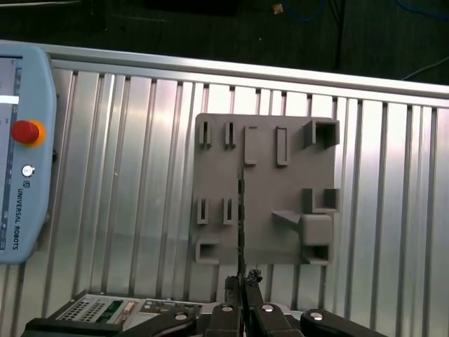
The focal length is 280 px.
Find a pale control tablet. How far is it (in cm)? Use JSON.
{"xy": [21, 183], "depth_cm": 36.1}
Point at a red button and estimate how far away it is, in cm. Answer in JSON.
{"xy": [24, 131], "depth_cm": 34.4}
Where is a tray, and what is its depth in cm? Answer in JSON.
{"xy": [280, 196], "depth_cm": 40.4}
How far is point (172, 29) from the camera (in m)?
1.24
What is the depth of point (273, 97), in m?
0.42
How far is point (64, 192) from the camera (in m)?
0.40
